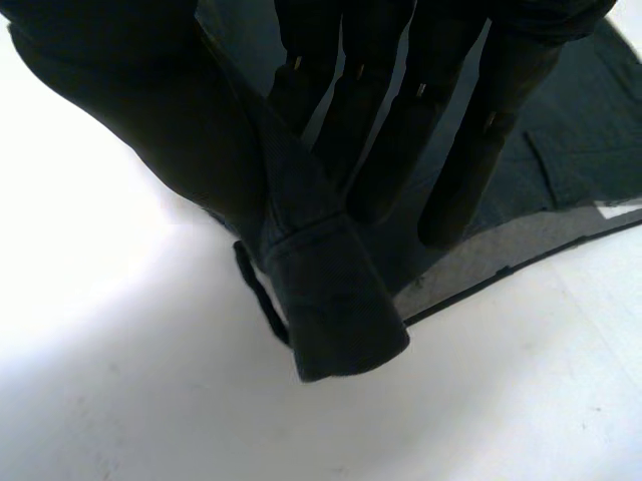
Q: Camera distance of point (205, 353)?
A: 0.154 meters
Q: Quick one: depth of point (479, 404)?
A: 0.181 meters
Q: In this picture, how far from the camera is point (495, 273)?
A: 0.209 meters
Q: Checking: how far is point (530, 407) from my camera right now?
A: 0.187 meters
